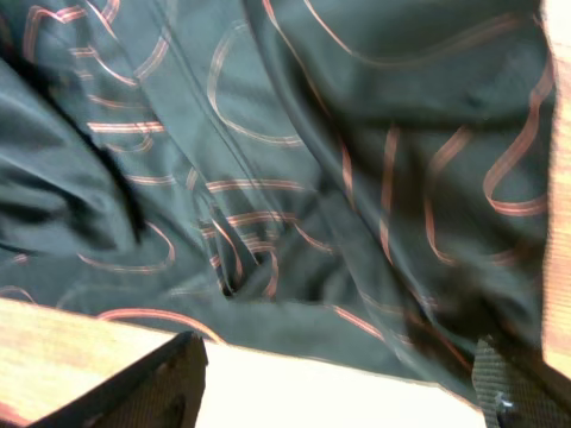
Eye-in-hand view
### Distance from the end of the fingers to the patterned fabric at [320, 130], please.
78 mm.

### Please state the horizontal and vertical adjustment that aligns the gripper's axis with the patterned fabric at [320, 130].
7 mm to the left, 40 mm up.

